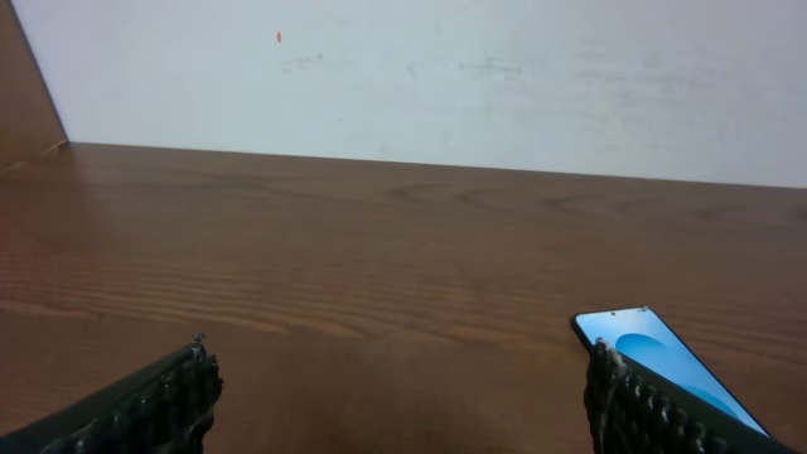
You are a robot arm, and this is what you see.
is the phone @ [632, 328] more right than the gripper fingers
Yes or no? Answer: Yes.
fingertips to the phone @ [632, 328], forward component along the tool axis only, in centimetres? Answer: 18.6
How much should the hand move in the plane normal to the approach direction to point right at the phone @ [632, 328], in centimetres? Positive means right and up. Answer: [18.0, -14.4]
